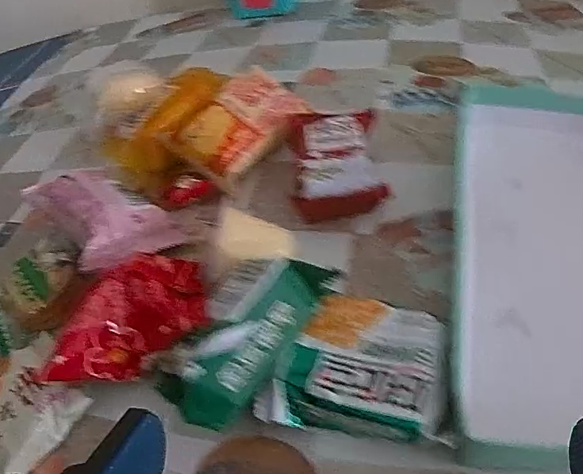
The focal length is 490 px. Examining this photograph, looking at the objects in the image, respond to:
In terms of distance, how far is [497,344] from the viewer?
0.20 m

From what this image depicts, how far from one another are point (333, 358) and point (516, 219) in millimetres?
137

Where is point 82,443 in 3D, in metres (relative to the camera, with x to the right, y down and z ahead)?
(-0.104, 0.096, 0.204)

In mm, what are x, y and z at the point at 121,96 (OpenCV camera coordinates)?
(-136, -111, 359)

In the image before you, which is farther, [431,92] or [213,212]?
[431,92]

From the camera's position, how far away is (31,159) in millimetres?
400

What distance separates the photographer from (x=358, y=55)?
1.348 feet

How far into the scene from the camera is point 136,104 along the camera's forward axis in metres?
0.37

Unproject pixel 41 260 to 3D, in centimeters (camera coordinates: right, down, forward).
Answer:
(-15.2, 1.1, 26.7)

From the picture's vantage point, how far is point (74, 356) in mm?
198

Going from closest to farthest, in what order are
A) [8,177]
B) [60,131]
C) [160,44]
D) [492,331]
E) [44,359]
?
[492,331] < [44,359] < [8,177] < [60,131] < [160,44]

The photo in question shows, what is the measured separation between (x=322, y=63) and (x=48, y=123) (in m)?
0.28

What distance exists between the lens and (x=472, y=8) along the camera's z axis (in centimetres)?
46.3

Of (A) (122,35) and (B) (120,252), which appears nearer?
(B) (120,252)

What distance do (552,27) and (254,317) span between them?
0.44 metres

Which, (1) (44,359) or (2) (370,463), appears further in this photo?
(1) (44,359)

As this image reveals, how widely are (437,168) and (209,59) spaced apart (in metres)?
0.28

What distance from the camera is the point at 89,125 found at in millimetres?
414

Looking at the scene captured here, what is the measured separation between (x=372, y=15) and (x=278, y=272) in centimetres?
39.2

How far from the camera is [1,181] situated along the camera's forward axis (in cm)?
38.8

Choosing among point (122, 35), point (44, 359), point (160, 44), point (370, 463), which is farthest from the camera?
point (122, 35)

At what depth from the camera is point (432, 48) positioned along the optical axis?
404 mm

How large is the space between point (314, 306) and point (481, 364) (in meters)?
0.08
